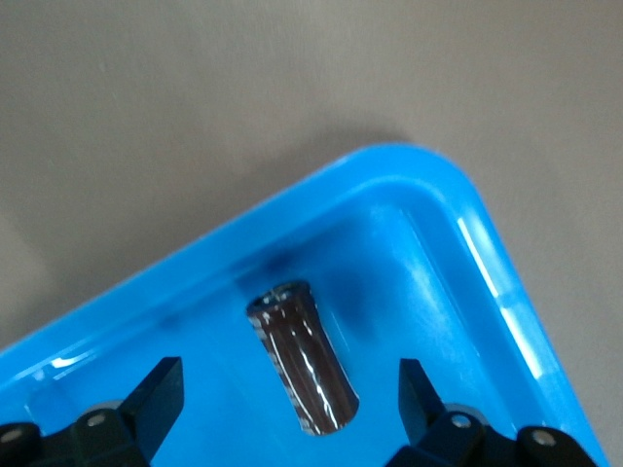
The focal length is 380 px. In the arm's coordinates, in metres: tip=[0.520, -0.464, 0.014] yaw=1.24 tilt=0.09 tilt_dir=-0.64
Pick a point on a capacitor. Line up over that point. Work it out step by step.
Capacitor: pixel (303, 355)
Where the gripper would land: (290, 380)
Error right in the image ≈ 0.006 m
Error up in the image ≈ 0.016 m
Image right, in the arm's axes = (cos(yaw), sin(yaw)) = (cos(1.24), sin(1.24)) = (0.325, 0.946)
Image up, in the arm's axes = (-sin(yaw), cos(yaw)) = (-0.946, 0.325)
Move = error right × image right + error up × image up = 0.006 × (0.325, 0.946) + 0.016 × (-0.946, 0.325) = (-0.013, 0.011) m
Goal = tip + move = (0.520, -0.464) + (-0.013, 0.011) = (0.507, -0.453) m
Length of the move = √((-0.013)² + 0.011²) = 0.017 m
Lined up to begin with (within 0.02 m)? 0.017 < 0.02, so yes
